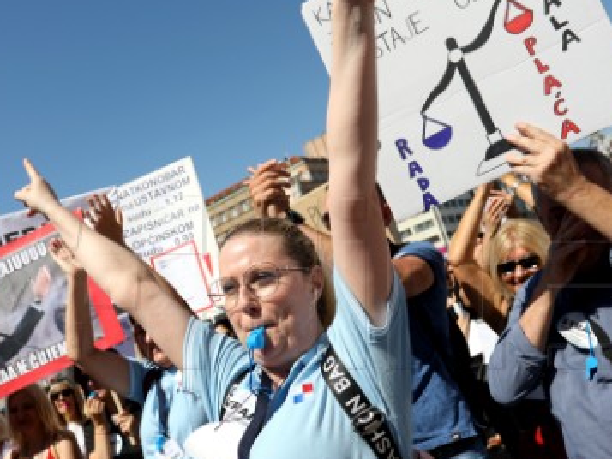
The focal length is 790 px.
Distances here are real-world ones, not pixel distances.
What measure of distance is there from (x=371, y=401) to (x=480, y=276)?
2.30 metres

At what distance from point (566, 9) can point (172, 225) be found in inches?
162

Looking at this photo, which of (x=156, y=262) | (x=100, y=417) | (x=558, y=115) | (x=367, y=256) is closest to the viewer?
(x=367, y=256)

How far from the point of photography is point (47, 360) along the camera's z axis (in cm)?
461

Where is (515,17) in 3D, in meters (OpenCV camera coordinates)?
(0.79, -0.80, 3.16)

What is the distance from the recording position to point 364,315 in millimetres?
1618

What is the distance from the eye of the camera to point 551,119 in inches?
119

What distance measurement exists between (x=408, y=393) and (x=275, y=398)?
11.2 inches

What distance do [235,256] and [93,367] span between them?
1608 millimetres

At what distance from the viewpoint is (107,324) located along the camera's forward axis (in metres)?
5.15

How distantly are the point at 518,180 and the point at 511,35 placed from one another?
2.58 ft

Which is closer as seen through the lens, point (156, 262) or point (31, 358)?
point (31, 358)

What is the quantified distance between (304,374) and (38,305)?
3630 mm

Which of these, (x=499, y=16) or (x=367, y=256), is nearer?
(x=367, y=256)

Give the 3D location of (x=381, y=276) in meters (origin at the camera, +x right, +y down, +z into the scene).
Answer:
(0.15, 0.10, 1.63)

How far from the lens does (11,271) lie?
5.04m

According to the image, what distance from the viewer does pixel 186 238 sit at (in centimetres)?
645

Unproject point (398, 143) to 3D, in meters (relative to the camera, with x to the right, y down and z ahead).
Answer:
(0.38, -0.36, 3.40)

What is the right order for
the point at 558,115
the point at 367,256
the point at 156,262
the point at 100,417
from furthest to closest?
1. the point at 156,262
2. the point at 100,417
3. the point at 558,115
4. the point at 367,256

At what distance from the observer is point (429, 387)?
3068mm

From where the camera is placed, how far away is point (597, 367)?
7.68ft

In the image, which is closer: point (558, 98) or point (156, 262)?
point (558, 98)

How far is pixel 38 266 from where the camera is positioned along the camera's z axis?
4.99m
